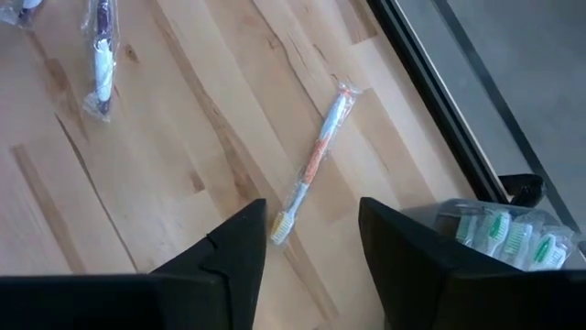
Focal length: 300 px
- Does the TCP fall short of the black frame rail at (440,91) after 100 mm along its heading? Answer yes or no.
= Yes.
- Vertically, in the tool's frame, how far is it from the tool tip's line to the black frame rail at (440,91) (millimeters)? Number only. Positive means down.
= -10
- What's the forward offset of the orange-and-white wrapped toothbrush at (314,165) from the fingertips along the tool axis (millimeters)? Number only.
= 196
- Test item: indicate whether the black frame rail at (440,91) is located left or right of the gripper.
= right
